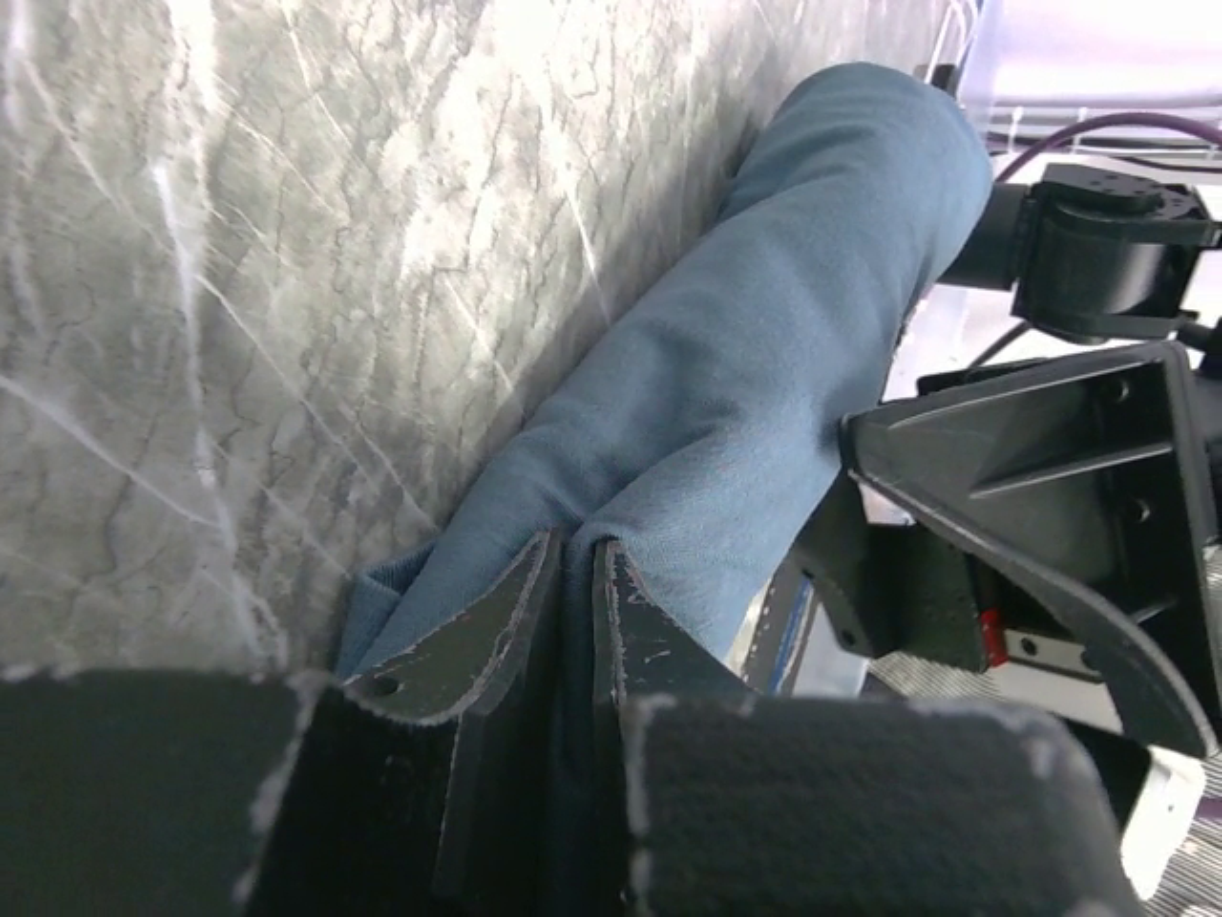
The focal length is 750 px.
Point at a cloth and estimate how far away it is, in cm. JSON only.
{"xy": [684, 447], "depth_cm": 15.3}
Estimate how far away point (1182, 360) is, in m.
0.171
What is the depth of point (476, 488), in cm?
15.7
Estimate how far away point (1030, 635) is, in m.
0.235
